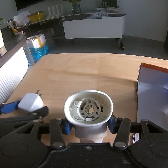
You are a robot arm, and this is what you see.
Prompt: the open box at pixel 154,91 vs point 104,5, which is further away
Use a full sentence.
Response: Comparing point 104,5 and the open box at pixel 154,91, the more distant object is point 104,5.

Prompt: Work out how far point 137,88 is from the camera's viewpoint. (in cm) Use a full sentence.
Response: The depth of point 137,88 is 21.4 cm.

Prompt: I need the actual distance from point 112,64 to the open box at pixel 154,91, not the on-screen one. (in cm) Reply in plain English.
Response: Straight-line distance, point 112,64 to the open box at pixel 154,91: 14.0 cm.

Prompt: From this vantage point, how far off is point 142,96? (in cm) Use a full sentence.
Response: From the lens, point 142,96 is about 19.4 cm away.

Prompt: delta depth point 68,75 vs point 85,138? (in cm) Use a full sentence.
Response: The difference in camera distance, point 68,75 minus point 85,138, is 17.6 cm.

